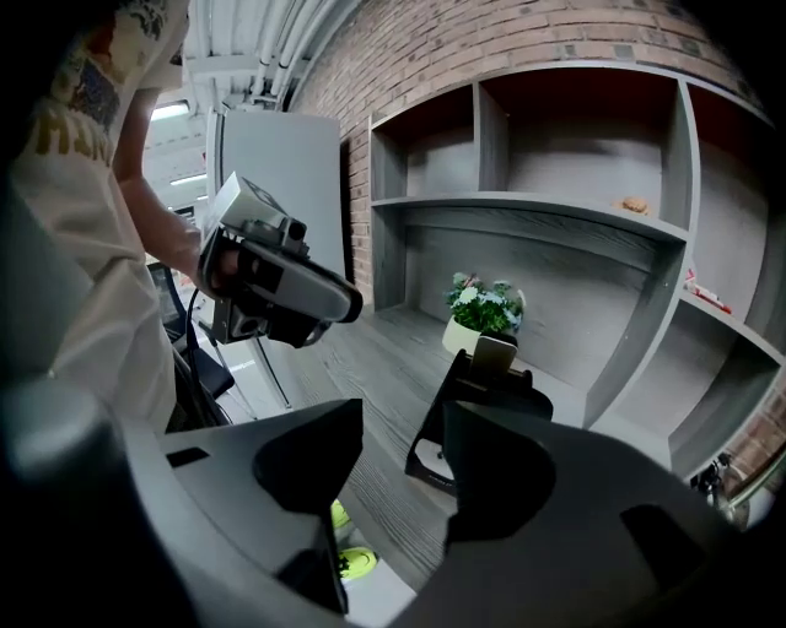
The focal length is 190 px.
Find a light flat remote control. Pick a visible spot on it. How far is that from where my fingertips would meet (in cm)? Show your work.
Where the fingertips would meet: at (385, 399), depth: about 10.7 cm
Light flat remote control: at (494, 356), depth: about 18.0 cm
Forward = object depth - fingertip depth = 18.0 - 10.7 = 7.3 cm
Right of the fingertips: about 10.9 cm
Down from the fingertips: about -0.6 cm
Distance = sqrt(forward^2 + right^2 + down^2) = sqrt(7.3^2 + 10.9^2 + (-0.6)^2) = 13.1 cm
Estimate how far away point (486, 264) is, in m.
0.410
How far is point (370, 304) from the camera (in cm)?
67.1
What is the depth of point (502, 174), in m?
0.285
